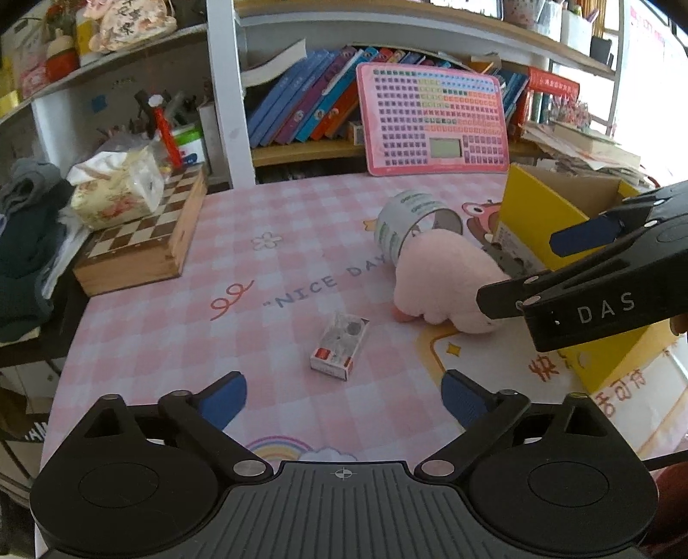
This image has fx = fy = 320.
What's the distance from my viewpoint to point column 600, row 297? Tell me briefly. Point column 600, row 297 has a depth from the camera of 7.6cm.
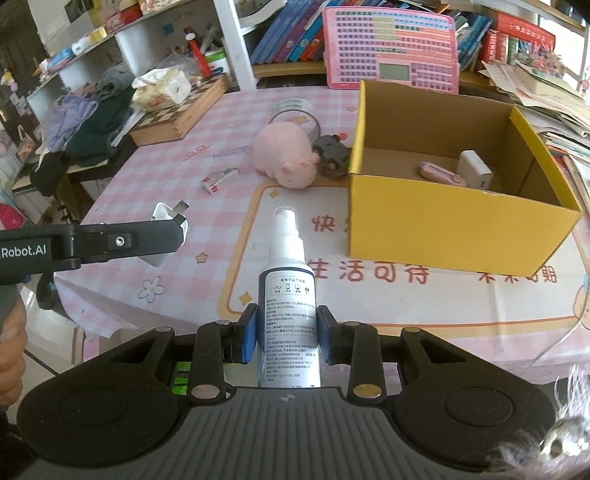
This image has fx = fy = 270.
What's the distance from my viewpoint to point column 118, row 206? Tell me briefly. Point column 118, row 206 has a depth from the camera of 43.8cm.
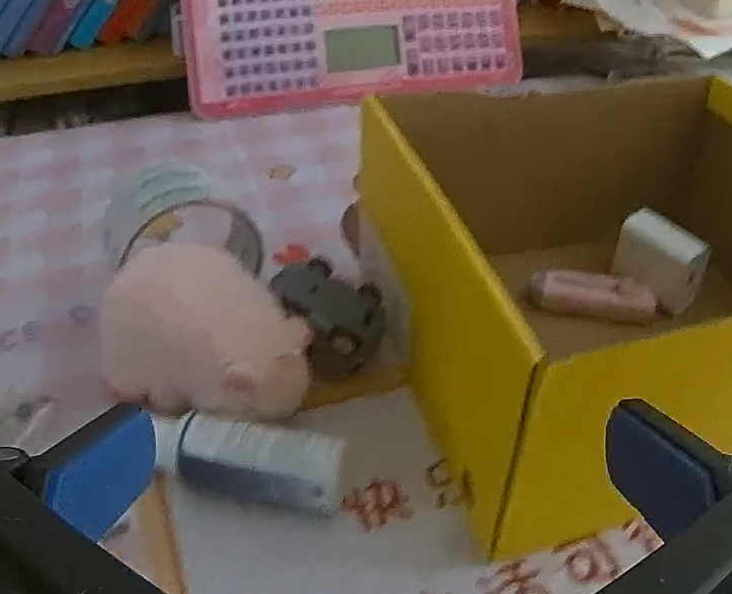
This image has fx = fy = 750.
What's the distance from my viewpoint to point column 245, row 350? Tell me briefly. Point column 245, row 350 has a depth from the camera of 32.4cm.
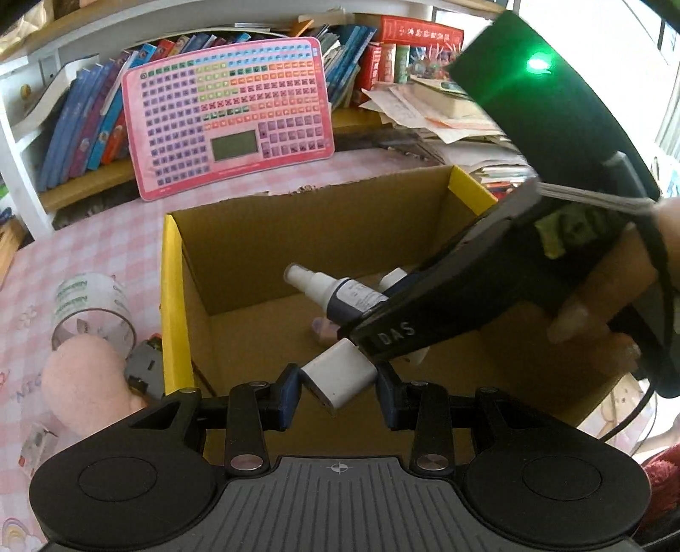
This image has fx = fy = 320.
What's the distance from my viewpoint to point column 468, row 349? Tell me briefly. Point column 468, row 349 has a depth from the camera of 26.9cm.
